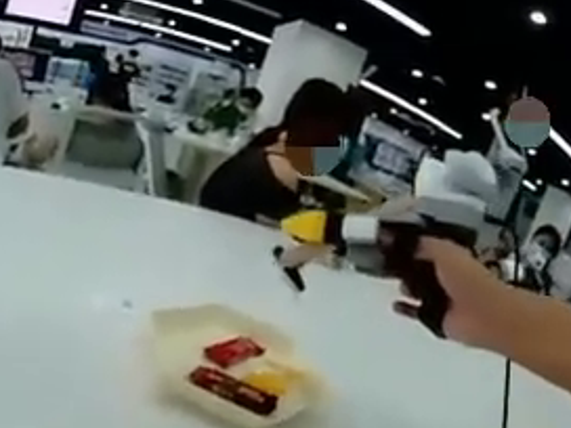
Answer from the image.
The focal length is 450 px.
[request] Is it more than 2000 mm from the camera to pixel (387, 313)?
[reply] no
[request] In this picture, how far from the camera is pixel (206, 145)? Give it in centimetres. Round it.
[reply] 303 cm
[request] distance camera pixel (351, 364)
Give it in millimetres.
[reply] 624 mm
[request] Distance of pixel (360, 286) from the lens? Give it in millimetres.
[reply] 1020 mm
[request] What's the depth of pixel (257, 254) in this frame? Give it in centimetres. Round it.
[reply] 95 cm
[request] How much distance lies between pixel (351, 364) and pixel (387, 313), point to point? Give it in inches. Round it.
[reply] 12 in
